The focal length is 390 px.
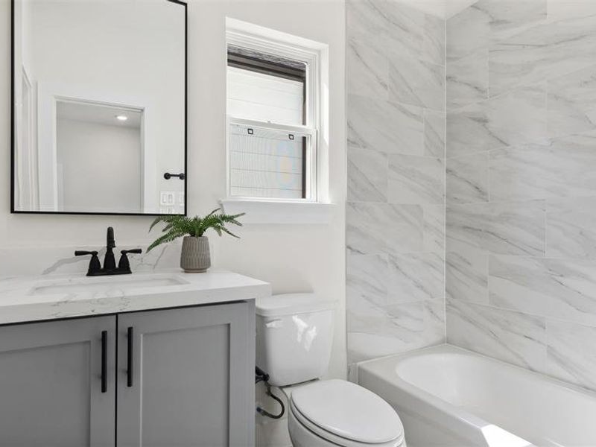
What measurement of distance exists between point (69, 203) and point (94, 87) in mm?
473

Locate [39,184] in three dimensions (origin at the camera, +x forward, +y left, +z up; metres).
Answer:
(1.43, 0.97, 0.15)

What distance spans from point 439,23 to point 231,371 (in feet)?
8.02

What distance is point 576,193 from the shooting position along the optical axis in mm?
1953

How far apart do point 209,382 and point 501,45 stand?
2.31m

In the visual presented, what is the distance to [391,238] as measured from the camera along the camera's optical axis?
231cm

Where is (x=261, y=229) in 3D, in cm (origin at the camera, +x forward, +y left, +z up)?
(189, 18, -3)

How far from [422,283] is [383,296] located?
33cm

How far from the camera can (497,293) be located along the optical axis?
7.49 ft

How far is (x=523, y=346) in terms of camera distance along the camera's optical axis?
2.16m

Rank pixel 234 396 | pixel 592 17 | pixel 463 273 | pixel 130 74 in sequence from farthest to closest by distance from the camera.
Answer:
pixel 463 273 > pixel 592 17 > pixel 130 74 > pixel 234 396

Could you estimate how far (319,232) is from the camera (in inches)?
81.3

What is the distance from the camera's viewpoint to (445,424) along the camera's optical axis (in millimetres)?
1642

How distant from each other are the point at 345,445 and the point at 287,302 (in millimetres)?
617

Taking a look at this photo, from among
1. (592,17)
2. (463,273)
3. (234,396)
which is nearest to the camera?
(234,396)

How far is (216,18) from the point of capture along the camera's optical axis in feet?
5.87

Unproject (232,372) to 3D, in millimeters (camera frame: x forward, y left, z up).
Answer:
(1205, 205, -458)

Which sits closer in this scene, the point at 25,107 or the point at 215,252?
the point at 25,107

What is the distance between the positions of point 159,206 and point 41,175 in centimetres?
45

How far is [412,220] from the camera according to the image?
7.87 ft

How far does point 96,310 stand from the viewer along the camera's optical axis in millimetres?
992

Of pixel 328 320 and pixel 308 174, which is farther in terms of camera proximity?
pixel 308 174

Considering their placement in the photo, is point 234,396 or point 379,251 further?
point 379,251
